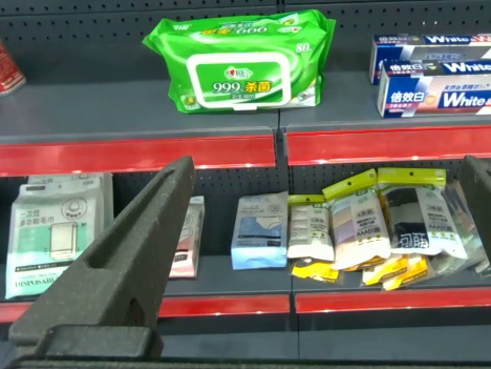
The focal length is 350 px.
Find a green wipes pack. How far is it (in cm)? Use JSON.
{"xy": [244, 60], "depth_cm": 38.7}
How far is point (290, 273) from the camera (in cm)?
75.8
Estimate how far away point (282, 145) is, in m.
0.430
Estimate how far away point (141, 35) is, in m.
0.634
